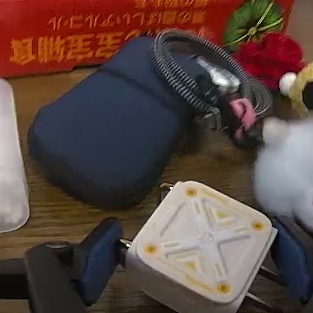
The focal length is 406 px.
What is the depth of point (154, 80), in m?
0.242
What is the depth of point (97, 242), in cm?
11.4
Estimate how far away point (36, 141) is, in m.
0.189
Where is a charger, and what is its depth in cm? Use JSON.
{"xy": [198, 253], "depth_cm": 12.2}
